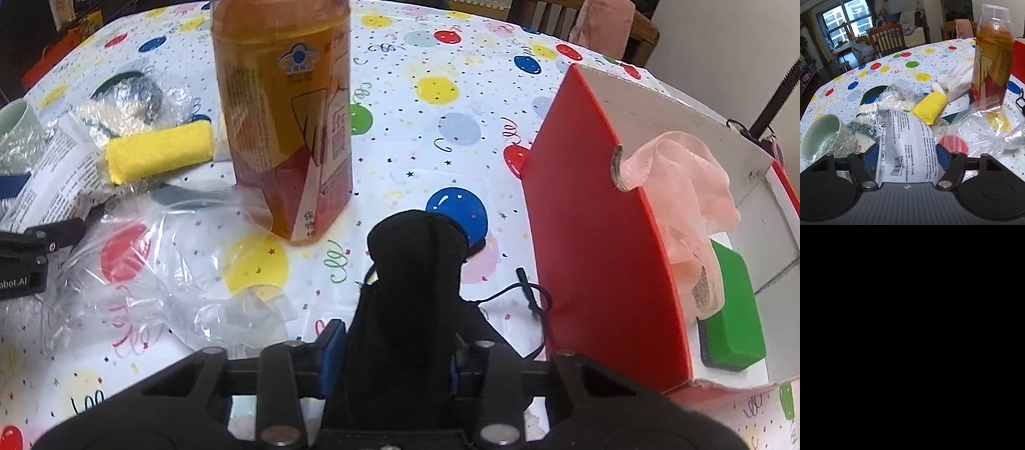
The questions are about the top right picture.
**Which has the lower depth value, the pale green ceramic cup at x=820, y=135 or the white cloth glove at x=957, y=81?**
the pale green ceramic cup

**Report the point-to-point distance between the barcode at x=896, y=166 and the point at x=907, y=63.**
352 millimeters

**What's the depth to the barcode at x=896, y=166?**
114 millimeters

**From the camera, how far is the yellow sponge roll at x=931, y=107?**
207 millimeters

**Quick one: depth of the point at x=907, y=63?**
398 millimeters

**Find the distance between the point at x=977, y=41 and the camera.**
152 millimeters

**Relative to the camera, is the point at x=934, y=8 farther off than the point at x=968, y=17?**
nope

**Of the point at x=892, y=4 and the point at x=827, y=52, which lies nearer to the camera?**
the point at x=892, y=4

